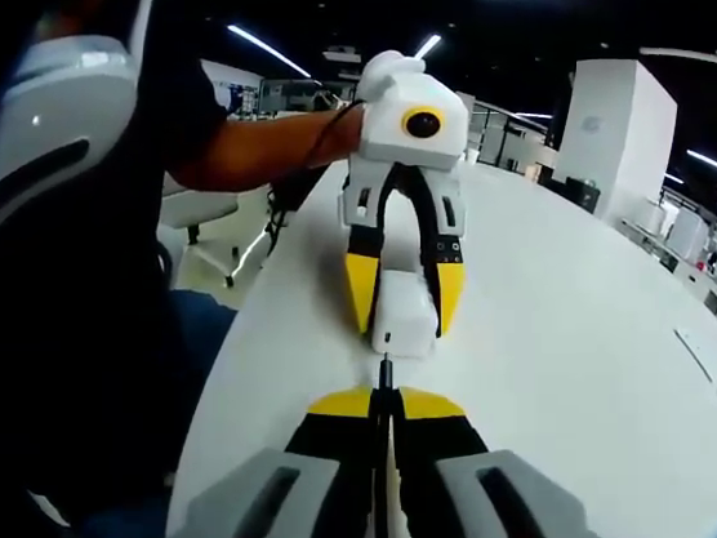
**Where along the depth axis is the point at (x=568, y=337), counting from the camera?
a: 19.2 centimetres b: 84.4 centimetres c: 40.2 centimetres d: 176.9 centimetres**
a

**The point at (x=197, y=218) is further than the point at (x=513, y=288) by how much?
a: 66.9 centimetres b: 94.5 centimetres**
b

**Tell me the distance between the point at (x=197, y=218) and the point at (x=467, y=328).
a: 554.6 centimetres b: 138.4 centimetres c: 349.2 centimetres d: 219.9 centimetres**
b

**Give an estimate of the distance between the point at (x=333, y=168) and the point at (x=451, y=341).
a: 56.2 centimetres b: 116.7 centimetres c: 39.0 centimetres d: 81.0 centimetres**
a

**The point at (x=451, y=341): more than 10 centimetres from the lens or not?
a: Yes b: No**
a

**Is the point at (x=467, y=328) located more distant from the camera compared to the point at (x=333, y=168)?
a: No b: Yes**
a

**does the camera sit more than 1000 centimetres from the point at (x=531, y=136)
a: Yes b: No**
b

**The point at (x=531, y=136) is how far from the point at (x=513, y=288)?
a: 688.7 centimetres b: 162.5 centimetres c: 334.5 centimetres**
a

